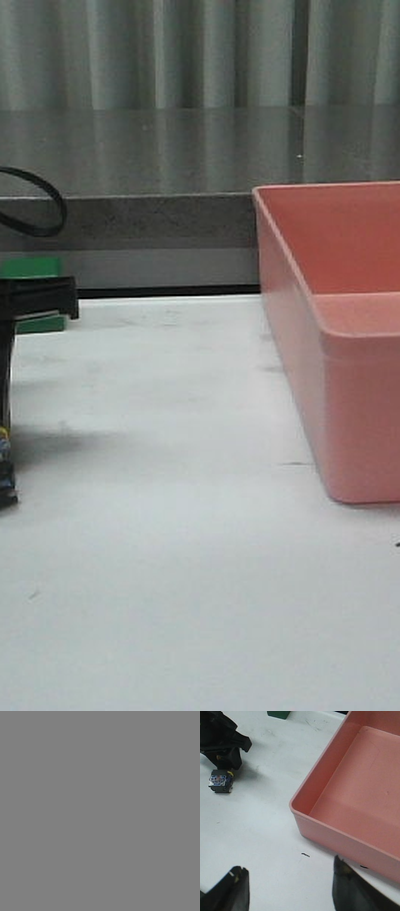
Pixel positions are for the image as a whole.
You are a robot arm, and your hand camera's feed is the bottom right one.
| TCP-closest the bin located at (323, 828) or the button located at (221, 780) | the bin |
